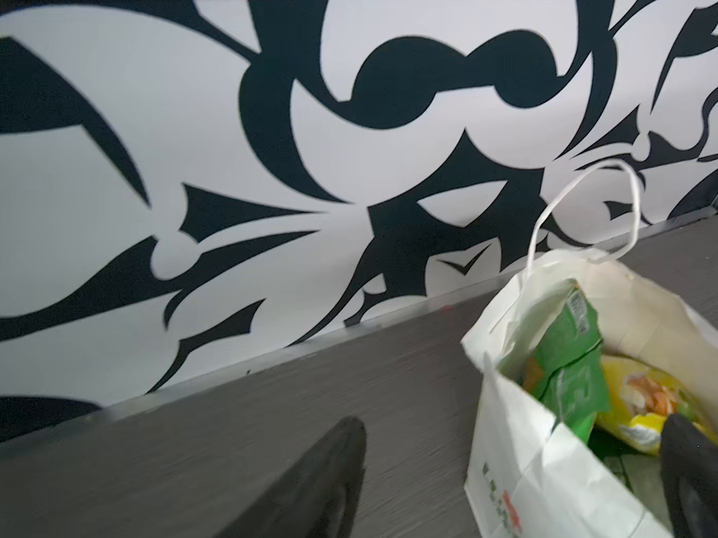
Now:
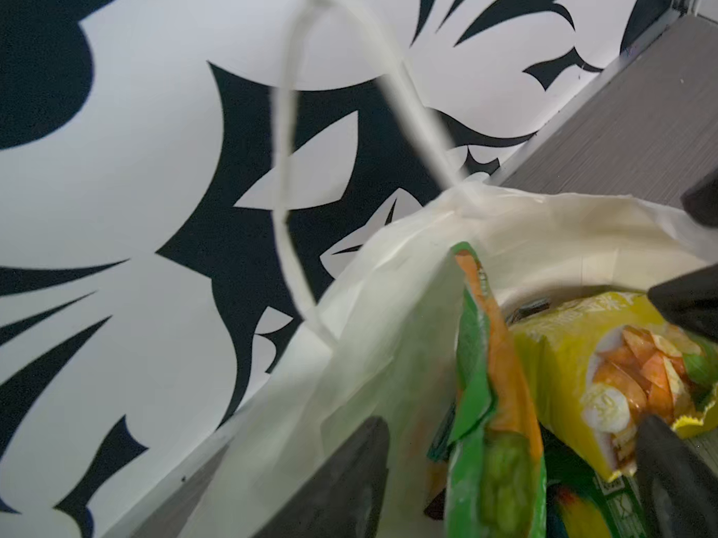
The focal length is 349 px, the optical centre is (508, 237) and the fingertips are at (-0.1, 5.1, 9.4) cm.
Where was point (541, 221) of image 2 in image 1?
[622, 289]
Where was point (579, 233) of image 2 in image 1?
[639, 308]
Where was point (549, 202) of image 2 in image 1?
[634, 280]
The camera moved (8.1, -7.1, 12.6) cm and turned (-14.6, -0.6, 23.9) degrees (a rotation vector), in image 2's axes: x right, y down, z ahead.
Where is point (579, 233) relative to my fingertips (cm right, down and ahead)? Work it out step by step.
In image 1: (639, 308)
Lens distortion: small, but non-square pixels can throw off triangulation
Depth ≈ 15.8 cm
Right of the camera = (x - centre x) × depth / focal length = (579 - 508) × 15.8 / 349 = 3.2 cm
Down from the camera = (y - centre y) × depth / focal length = (233 - 237) × 15.8 / 349 = -0.2 cm
From the fingertips = (right, down, depth) - fingertips = (3.2, -0.2, 15.8) - (-0.1, 5.1, 9.4) = (3.3, -5.3, 6.4) cm
Between the fingers? no
